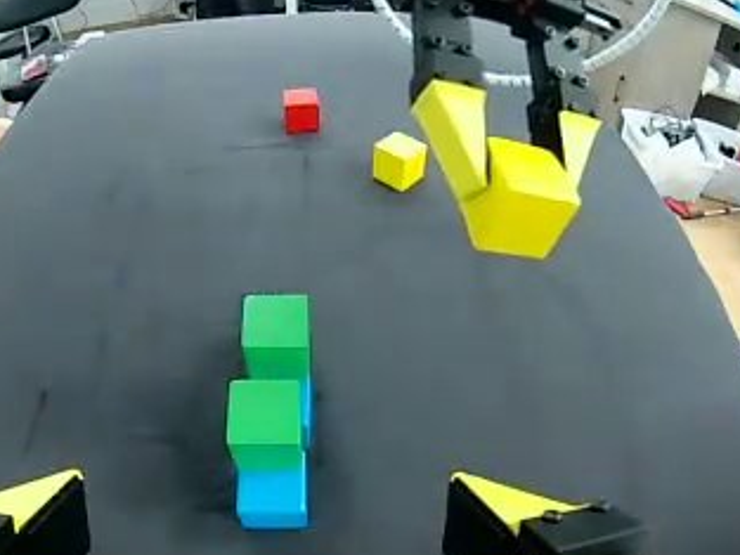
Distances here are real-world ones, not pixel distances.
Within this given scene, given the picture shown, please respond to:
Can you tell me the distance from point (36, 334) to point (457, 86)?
11.47 inches

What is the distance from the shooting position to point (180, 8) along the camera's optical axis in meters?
2.45

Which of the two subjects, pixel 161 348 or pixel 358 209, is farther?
pixel 358 209

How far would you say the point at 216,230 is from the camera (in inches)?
13.66

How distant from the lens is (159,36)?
0.61 meters

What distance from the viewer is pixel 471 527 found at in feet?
0.30

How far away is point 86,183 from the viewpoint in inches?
14.91

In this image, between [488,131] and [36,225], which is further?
[488,131]

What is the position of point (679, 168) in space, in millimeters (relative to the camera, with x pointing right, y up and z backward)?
(1225, 419, -1634)

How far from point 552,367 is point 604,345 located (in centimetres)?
4.7

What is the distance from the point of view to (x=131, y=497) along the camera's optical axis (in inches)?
8.49

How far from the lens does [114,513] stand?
208mm

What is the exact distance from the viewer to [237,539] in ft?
0.69

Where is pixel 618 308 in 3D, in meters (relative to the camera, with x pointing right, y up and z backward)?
(0.182, -0.020, -0.329)

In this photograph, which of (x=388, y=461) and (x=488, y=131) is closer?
(x=388, y=461)

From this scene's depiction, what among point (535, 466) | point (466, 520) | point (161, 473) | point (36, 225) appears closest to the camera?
point (466, 520)

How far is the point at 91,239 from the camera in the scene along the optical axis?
1.094 feet

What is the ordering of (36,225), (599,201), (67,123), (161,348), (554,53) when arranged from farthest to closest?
(67,123) → (599,201) → (36,225) → (161,348) → (554,53)

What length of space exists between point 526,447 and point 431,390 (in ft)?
0.21

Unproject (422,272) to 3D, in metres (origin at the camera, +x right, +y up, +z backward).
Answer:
(0.035, 0.003, -0.334)

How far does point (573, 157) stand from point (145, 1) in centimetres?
301.1

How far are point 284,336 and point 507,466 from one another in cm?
13.9

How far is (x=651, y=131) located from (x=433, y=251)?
5.924 feet
